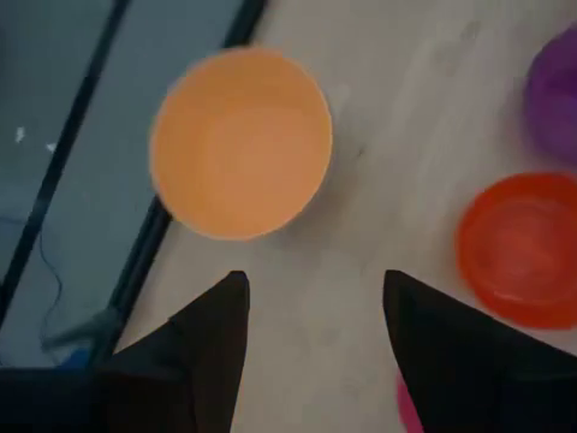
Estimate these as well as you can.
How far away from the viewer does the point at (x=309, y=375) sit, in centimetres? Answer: About 36.5 cm.
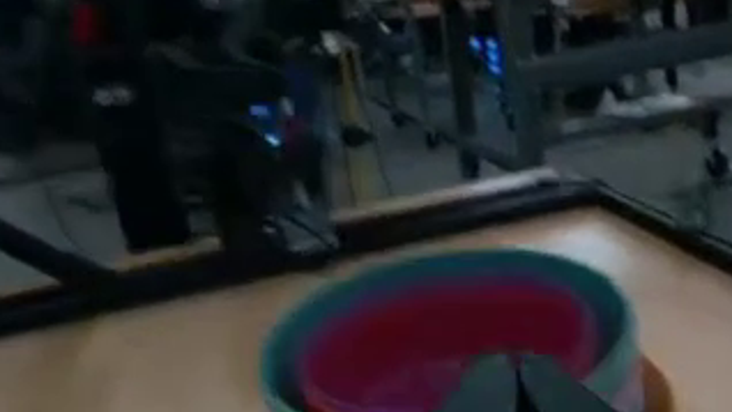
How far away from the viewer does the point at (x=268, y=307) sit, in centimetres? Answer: About 67.8 cm.
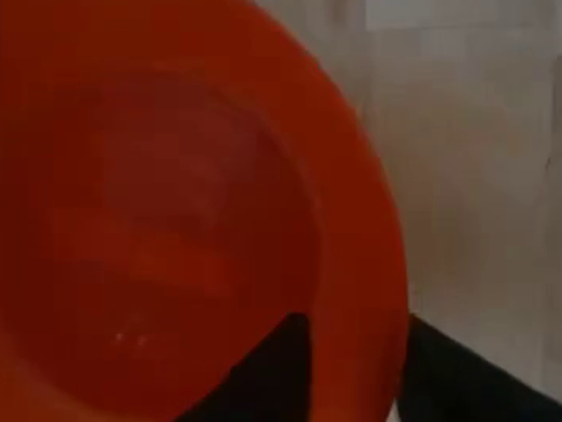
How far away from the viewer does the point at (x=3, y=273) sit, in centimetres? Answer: About 12.6 cm.
